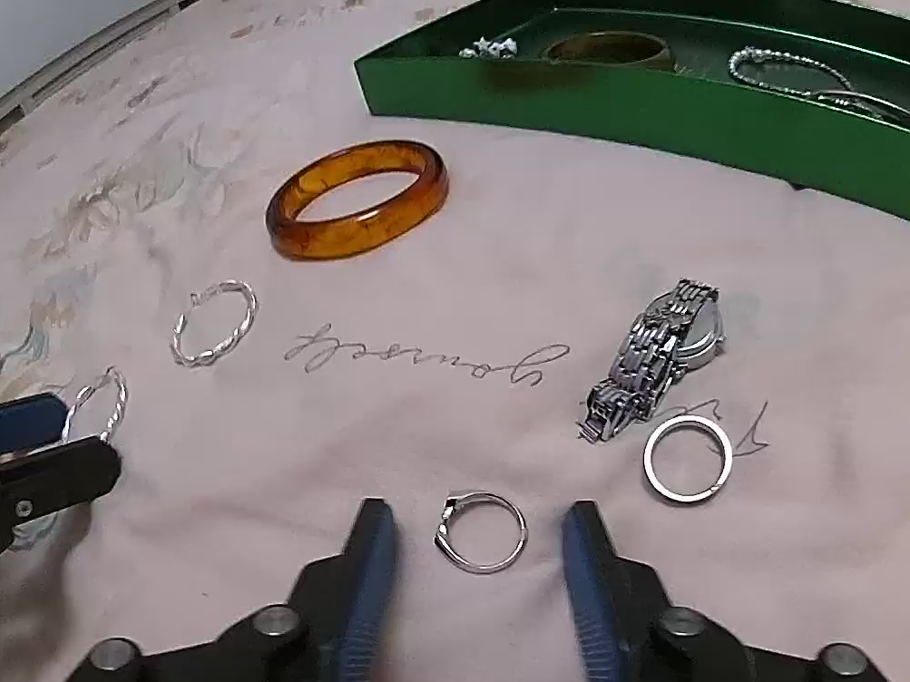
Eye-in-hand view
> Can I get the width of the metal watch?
1.8 centimeters.
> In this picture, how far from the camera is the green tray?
18.5 centimeters.
